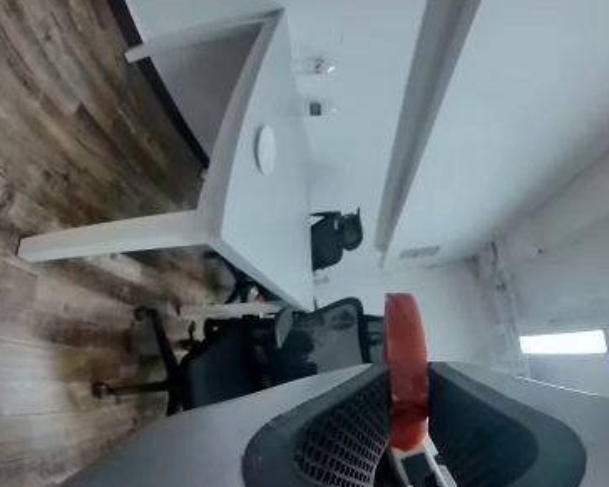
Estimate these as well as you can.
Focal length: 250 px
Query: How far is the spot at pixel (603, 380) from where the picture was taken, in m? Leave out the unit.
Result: 1.15
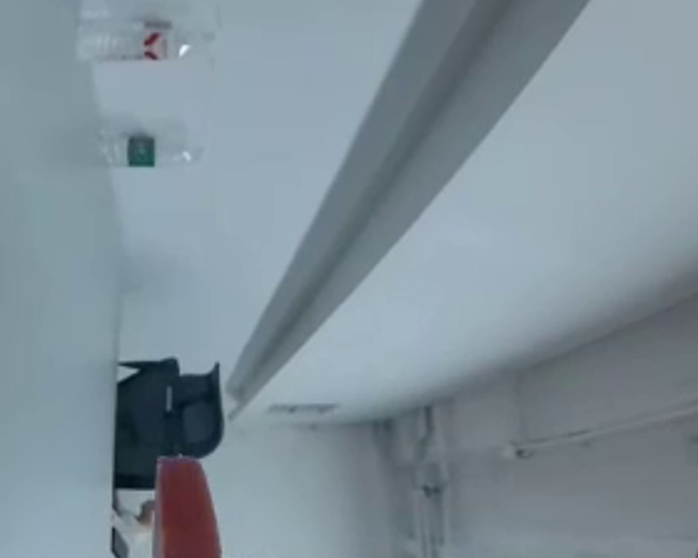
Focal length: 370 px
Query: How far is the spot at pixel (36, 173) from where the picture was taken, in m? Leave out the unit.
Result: 0.34
